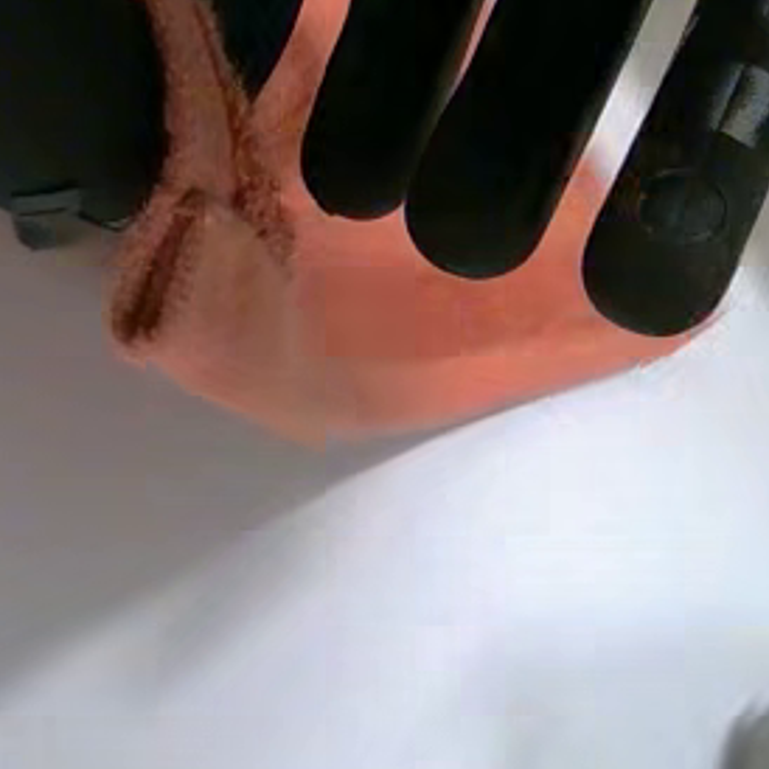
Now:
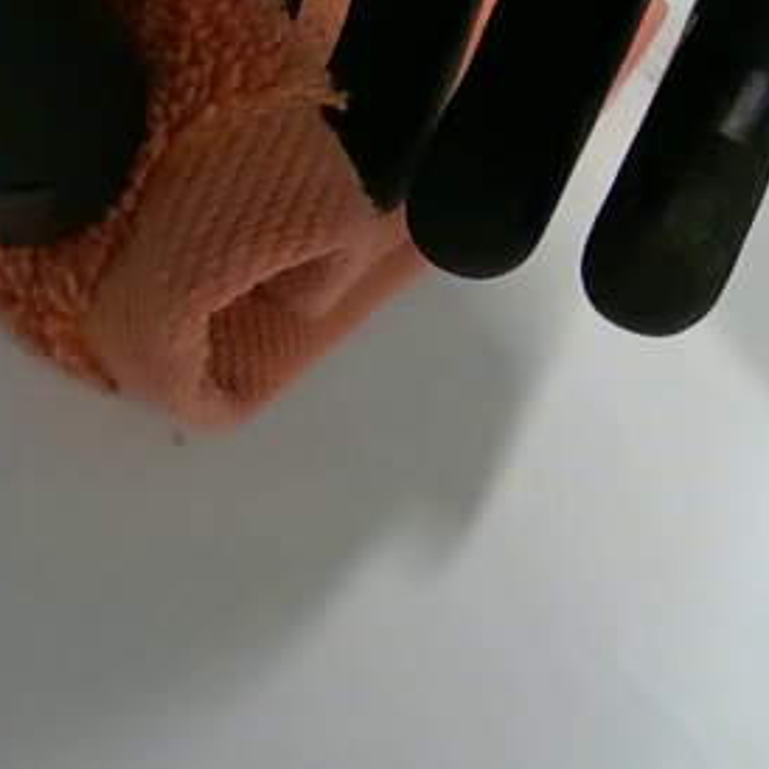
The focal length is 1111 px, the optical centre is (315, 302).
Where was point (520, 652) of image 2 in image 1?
out of view
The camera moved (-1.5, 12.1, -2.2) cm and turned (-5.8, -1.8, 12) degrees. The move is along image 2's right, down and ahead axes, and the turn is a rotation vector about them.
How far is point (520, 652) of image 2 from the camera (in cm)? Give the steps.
In image 1: out of view, so can't triangulate
Depth by eye ~ 14.0 cm
